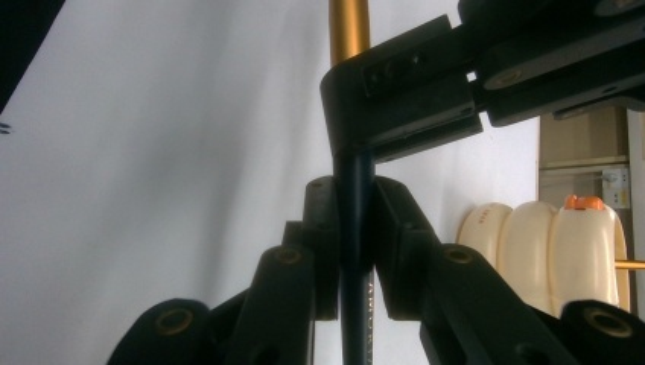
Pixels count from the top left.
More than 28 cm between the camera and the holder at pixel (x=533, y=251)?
no
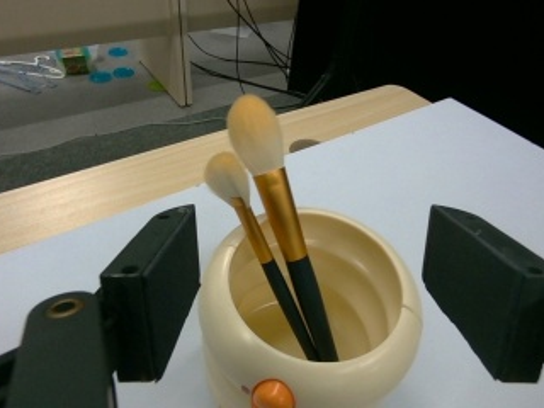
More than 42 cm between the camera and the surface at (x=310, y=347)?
no
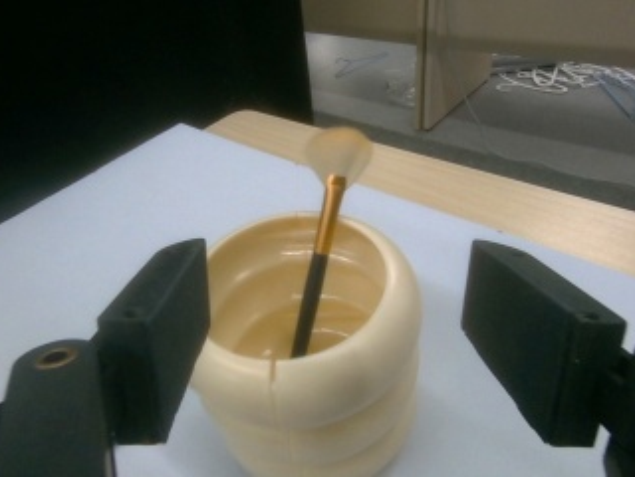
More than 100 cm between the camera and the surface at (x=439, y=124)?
yes
